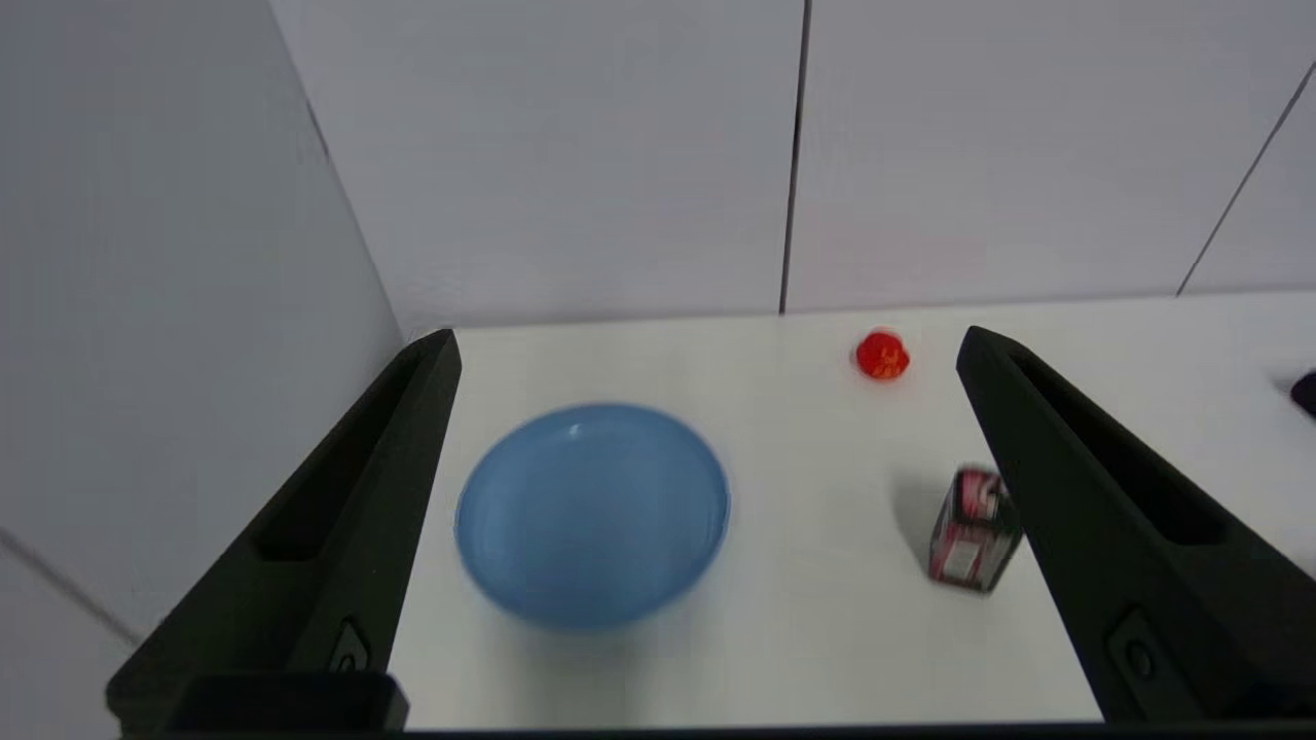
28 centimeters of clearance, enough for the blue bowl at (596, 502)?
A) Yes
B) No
A
